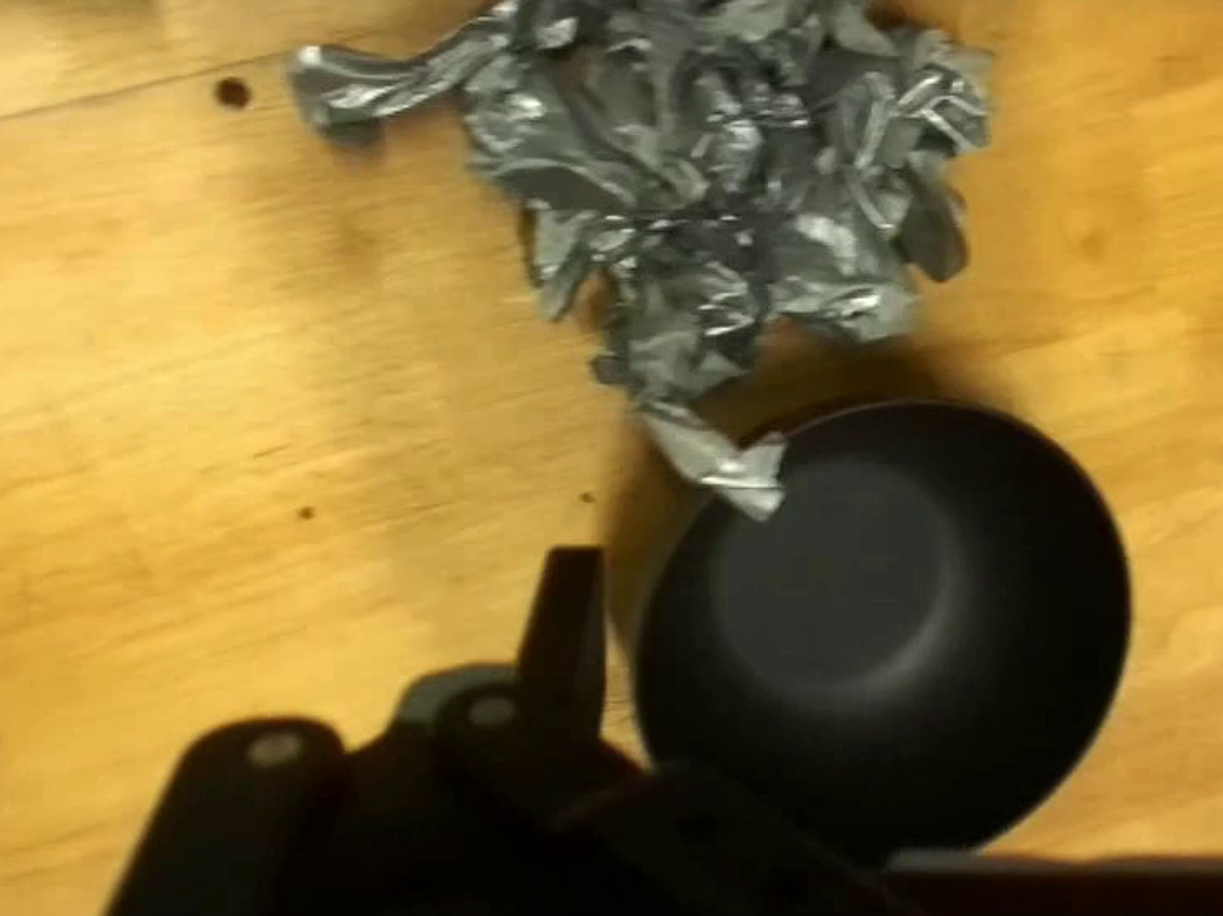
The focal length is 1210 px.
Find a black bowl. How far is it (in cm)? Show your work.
Pixel: (880, 636)
Edges: (692, 520), (1101, 719)
Span in pixels = sqrt((1101 - 692)^2 + (719 - 520)^2) = 455 px
Real span ≈ 15.6 cm
Distance = focal length * real span / span in pixels = 1210 * 15.6 / 455 = 41.5 cm
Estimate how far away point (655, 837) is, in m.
0.09
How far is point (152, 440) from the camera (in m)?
0.38
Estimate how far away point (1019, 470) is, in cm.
41.0
